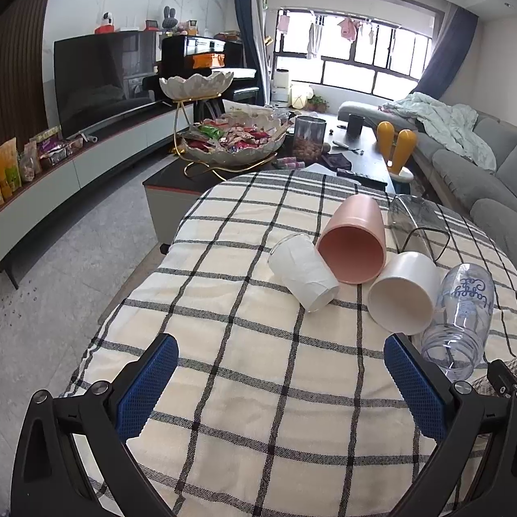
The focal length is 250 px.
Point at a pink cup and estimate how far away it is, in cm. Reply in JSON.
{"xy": [352, 240], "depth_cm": 24.6}
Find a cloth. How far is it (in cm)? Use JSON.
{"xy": [260, 407], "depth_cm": 16.9}
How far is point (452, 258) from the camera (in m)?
0.32
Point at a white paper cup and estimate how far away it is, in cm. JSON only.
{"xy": [294, 258], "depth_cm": 22.9}
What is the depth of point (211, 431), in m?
0.15
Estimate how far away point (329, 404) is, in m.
0.17
